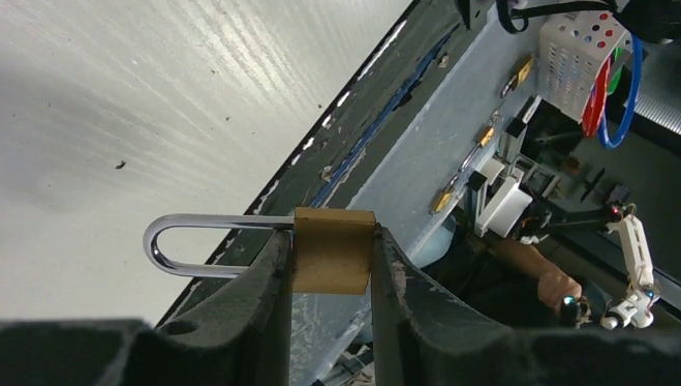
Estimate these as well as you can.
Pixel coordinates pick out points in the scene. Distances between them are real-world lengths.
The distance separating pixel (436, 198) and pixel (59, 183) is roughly fifty-five centimetres.
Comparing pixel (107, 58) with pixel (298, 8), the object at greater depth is pixel (298, 8).
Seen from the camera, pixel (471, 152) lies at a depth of sixty-three centimetres.
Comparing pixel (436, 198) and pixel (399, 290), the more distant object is pixel (436, 198).
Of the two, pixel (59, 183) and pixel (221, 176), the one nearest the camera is pixel (59, 183).
